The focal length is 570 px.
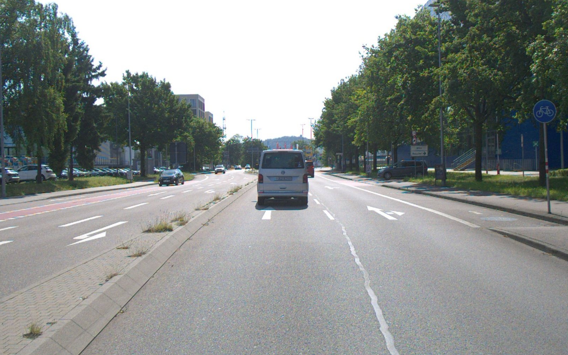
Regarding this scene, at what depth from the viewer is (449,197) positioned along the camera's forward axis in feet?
78.7

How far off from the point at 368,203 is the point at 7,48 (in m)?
26.8

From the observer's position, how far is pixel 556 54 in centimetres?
2097

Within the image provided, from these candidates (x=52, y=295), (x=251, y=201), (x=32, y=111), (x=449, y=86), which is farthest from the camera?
(x=32, y=111)

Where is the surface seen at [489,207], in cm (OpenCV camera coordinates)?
(667, 93, 1840)

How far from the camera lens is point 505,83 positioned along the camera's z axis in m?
35.0

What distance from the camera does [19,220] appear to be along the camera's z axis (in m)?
18.4

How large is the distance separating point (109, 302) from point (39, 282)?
2413mm

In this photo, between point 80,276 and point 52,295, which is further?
point 80,276

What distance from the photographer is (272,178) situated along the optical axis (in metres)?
19.6

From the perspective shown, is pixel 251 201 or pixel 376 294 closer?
pixel 376 294

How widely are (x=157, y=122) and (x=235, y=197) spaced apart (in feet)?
172

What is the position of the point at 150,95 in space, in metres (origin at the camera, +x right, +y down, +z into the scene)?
(-17.84, -10.46, 76.23)

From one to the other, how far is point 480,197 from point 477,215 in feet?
19.0

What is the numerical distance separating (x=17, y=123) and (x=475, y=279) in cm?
3604

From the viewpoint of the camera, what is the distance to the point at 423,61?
36.2 m

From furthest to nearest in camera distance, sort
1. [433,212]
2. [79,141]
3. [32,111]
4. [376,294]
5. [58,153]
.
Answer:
[79,141], [58,153], [32,111], [433,212], [376,294]

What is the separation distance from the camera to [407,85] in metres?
41.1

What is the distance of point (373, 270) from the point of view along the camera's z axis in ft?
26.4

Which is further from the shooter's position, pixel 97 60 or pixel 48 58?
pixel 97 60

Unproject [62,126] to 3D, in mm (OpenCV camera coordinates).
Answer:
(-15425, -3399, 39947)

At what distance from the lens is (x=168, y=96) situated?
7801 centimetres

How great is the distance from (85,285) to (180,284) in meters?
1.24
